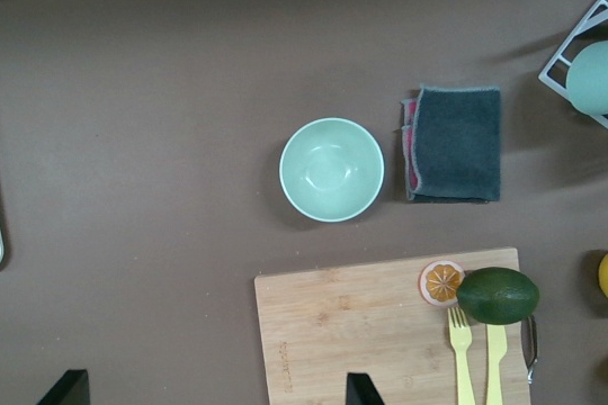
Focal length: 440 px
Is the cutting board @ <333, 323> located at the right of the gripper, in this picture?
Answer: yes
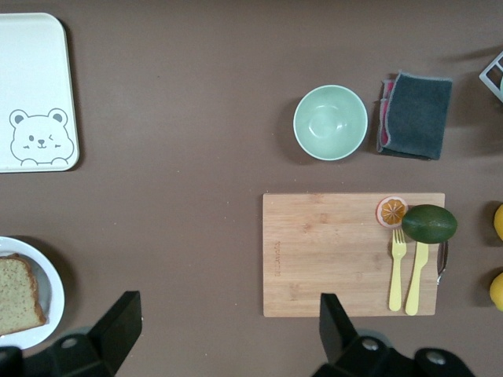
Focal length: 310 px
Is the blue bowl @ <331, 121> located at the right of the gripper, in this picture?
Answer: yes
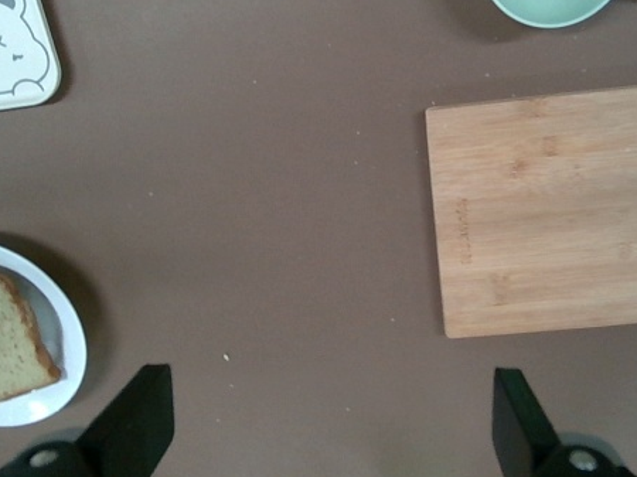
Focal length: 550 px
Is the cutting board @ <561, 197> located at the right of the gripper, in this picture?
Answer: yes
